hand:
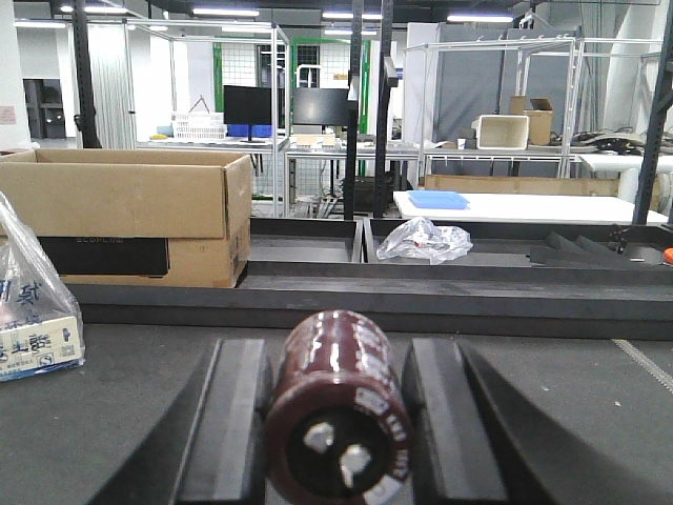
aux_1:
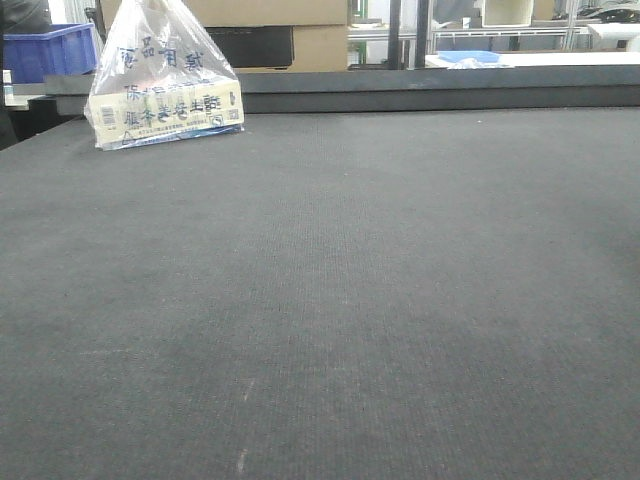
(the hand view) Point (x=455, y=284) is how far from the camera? Around 111.7 centimeters.
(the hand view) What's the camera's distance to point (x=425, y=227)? Around 161.1 centimeters.
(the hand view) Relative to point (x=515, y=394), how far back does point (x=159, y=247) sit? Around 84.1 centimeters.
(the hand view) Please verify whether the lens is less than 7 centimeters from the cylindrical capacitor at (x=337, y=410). Nope.
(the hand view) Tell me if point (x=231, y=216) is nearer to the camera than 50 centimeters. Nope.
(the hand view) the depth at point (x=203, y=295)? Around 91.3 centimeters.
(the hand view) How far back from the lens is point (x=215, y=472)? Around 7.3 centimeters.
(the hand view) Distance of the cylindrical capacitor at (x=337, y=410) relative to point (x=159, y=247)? Around 89.4 centimeters.
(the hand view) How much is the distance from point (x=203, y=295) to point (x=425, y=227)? Around 87.4 centimeters.
